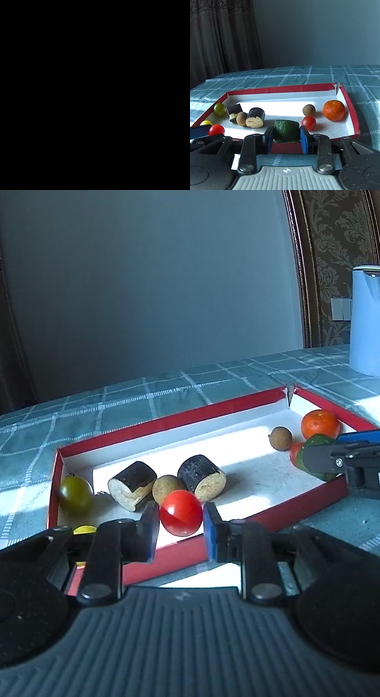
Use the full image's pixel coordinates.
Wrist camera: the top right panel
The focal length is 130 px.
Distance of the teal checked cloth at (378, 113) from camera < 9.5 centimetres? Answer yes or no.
No

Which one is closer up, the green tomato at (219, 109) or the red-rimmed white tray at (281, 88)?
The green tomato

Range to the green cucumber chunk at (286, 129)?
12.9 centimetres

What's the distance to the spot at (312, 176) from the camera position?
5.1 centimetres

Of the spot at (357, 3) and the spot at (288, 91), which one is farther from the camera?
The spot at (357, 3)

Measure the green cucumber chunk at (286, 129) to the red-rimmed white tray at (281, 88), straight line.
22.9 centimetres

